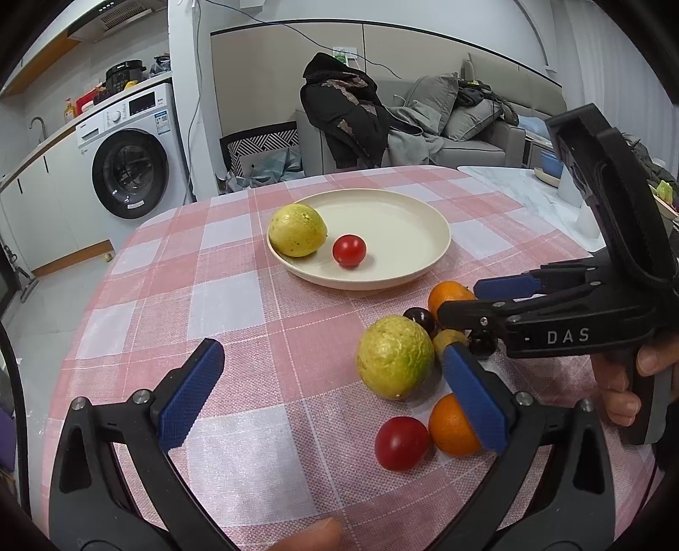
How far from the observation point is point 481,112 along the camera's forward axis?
49.73 inches

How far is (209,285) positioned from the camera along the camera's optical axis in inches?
9.75

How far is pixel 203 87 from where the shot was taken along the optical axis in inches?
39.33

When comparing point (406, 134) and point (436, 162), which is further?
point (436, 162)

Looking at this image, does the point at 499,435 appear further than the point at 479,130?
No

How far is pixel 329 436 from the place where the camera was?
0.130 m

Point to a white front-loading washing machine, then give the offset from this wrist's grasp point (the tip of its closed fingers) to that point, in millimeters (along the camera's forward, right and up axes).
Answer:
(130, 169), offset (956, -1160, 592)

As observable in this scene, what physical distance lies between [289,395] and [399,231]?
0.222 m

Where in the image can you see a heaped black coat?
(344, 114)

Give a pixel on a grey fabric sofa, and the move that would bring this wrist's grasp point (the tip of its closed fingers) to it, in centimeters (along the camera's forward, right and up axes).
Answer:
[472, 153], offset (109.5, 79.3, 67.5)

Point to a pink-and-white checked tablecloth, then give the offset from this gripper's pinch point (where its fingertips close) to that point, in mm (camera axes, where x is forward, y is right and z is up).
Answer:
(238, 289), offset (110, -91, 13)

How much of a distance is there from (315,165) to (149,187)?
2.860ft

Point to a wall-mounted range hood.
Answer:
(116, 20)

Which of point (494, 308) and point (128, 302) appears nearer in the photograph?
point (494, 308)

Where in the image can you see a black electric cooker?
(122,73)

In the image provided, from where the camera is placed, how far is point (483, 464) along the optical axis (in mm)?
100

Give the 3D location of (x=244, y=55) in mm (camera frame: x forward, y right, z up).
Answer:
(1276, -604, 1447)

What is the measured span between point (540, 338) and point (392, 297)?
14.0cm

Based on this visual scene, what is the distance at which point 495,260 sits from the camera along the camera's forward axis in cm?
25.2

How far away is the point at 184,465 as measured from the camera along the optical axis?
10.6cm

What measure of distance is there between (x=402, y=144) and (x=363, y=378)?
1.204 meters

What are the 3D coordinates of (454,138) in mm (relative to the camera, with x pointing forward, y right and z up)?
(1345, 751, 788)

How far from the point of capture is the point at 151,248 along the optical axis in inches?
12.48
